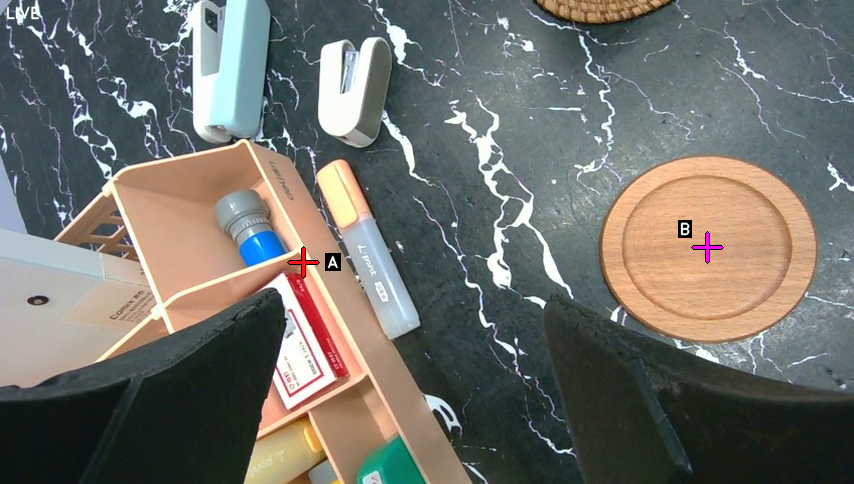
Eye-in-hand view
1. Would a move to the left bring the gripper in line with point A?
Yep
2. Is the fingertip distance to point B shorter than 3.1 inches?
Nope
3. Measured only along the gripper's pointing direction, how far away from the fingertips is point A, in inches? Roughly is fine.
3 inches
